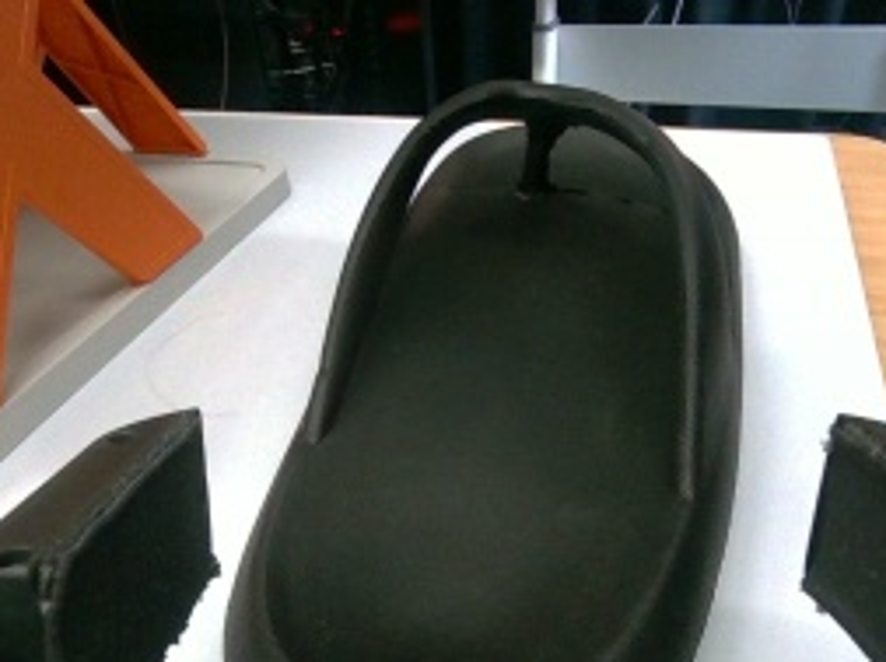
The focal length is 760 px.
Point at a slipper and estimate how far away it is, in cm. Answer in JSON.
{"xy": [474, 586], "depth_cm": 14.2}
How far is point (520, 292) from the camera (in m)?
0.22
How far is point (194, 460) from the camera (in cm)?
9.5
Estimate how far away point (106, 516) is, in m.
0.07
